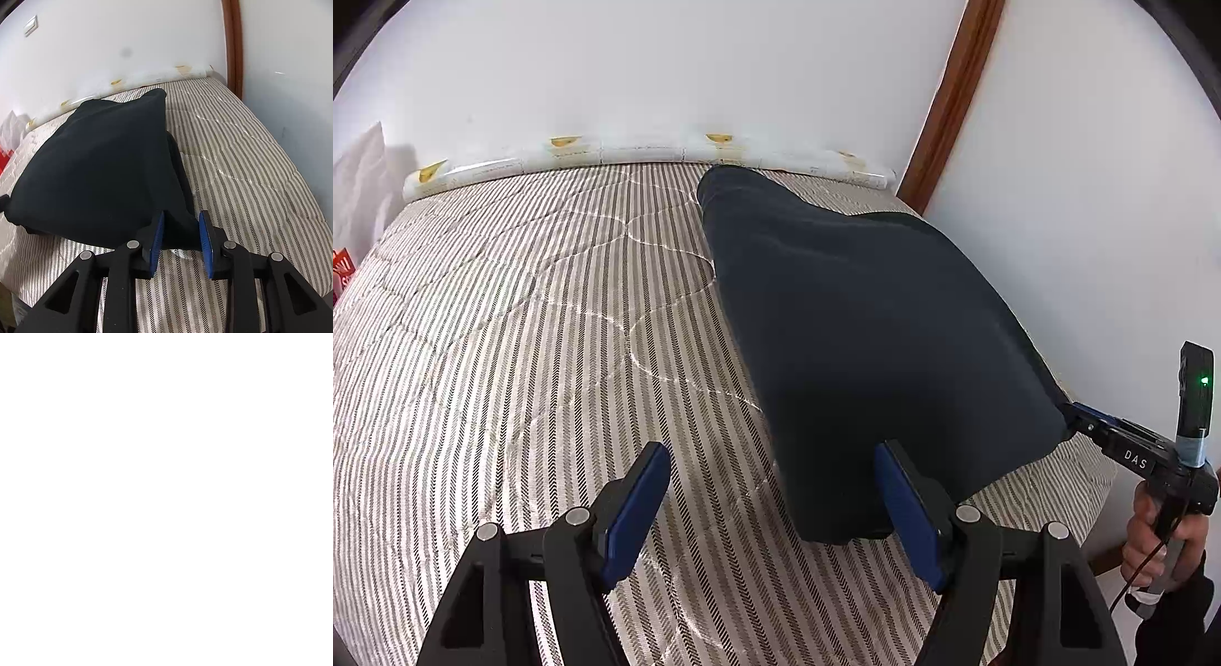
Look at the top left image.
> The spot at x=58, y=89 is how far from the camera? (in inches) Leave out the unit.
21.3
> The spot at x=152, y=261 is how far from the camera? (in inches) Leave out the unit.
2.7
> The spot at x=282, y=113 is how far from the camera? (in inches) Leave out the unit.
12.3
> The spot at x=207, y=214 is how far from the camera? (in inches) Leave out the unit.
4.2
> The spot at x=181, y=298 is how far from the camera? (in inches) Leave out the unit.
3.7
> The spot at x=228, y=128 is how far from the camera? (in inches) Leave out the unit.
9.8
